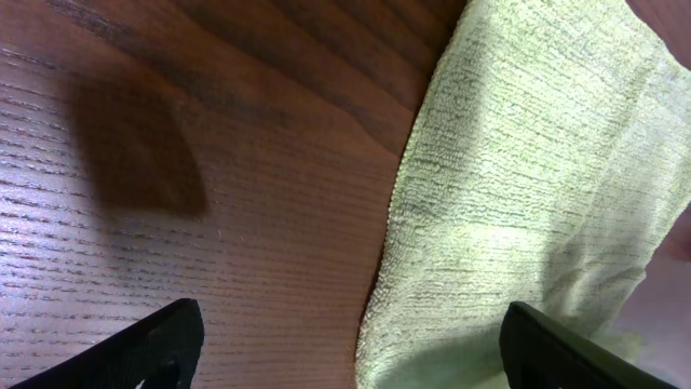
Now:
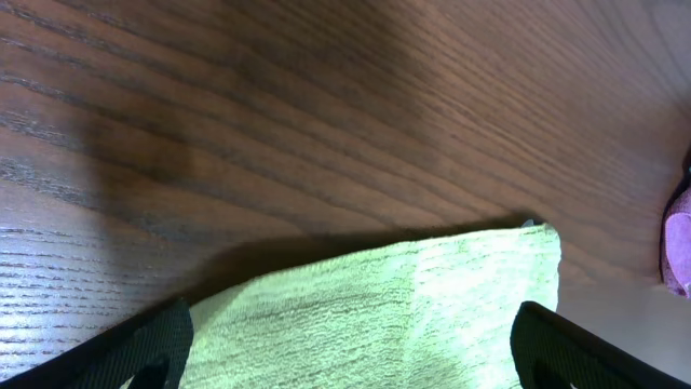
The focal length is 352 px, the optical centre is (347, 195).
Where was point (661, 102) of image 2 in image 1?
out of view
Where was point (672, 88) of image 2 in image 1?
out of view
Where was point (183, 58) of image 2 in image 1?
out of view
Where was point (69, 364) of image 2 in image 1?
on the gripper
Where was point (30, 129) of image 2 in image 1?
out of view
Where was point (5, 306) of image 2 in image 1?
[15, 157]
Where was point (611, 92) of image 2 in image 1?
out of view
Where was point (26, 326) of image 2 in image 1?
[40, 187]
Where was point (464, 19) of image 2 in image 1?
out of view
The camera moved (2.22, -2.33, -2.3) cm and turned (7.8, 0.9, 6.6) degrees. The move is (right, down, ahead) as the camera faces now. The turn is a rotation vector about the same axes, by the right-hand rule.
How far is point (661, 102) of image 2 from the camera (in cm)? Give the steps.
Match in image 1: out of view, so can't triangulate
Depth ≈ 33.7 cm
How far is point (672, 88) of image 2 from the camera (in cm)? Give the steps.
Match in image 1: out of view, so can't triangulate
Depth ≈ 34.4 cm
